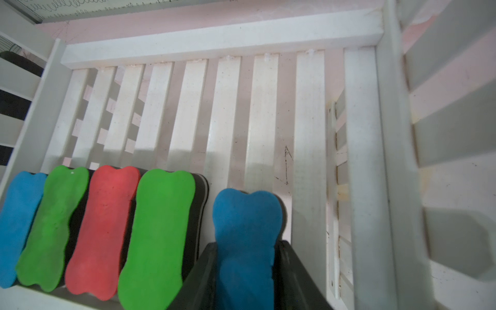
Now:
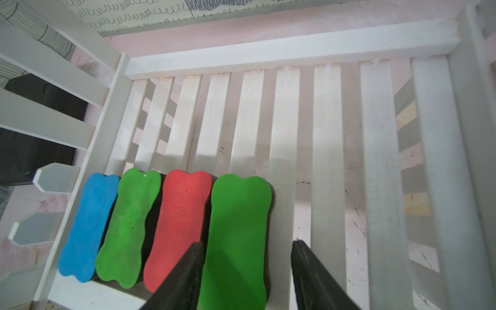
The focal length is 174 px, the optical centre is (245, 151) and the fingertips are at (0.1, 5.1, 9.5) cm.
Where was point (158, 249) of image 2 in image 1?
[81, 250]
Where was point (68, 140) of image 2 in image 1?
out of view
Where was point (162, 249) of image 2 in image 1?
[86, 249]
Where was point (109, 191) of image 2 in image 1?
[35, 190]
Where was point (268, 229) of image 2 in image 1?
[194, 223]
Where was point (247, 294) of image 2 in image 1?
[165, 290]
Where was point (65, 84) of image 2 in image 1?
out of view
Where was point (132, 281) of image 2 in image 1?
[53, 283]
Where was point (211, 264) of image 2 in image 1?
[132, 262]
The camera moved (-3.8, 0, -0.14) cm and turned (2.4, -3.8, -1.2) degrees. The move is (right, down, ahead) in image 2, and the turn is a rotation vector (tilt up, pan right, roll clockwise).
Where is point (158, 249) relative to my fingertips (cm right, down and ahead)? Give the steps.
Same point in image 1: (81, 250)
Lens distortion: small
Corrected for the turn = (81, 250) rotated by (-2.4, 3.8, 1.2) degrees = (96, 250)
Shift in x = 96 - 158 = -62 px
Pixels from centre = 96 - 245 = -149 px
Depth = (focal length × move right - pixels from centre × move ahead) / shift = (174 × (-3.8) - (-149) × (-0.14)) / (-62) = (-661.2 - 20.86) / (-62) = -682.06 / (-62) = 11.0 cm
Right of the camera ≈ -5.5 cm
Down from the camera ≈ 5.8 cm
From the fingertips = (right, down, depth) - fingertips = (-5.5, 5.8, 11.0) - (0.1, 5.1, 9.5) = (-5.6, 0.7, 1.5) cm
If I closed now, would that point be between the fingertips? no
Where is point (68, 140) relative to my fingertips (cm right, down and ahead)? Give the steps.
Same point in image 1: out of view, so can't triangulate
Depth ≈ 14.4 cm
Right of the camera = (x - centre x) × depth / focal length = (68 - 245) × 14.4 / 174 = -14.6 cm
Down from the camera = (y - centre y) × depth / focal length = (140 - 151) × 14.4 / 174 = -0.9 cm
From the fingertips = (right, down, depth) - fingertips = (-14.6, -0.9, 14.4) - (0.1, 5.1, 9.5) = (-14.7, -6.0, 4.9) cm
If I closed now, would that point be between the fingertips? no
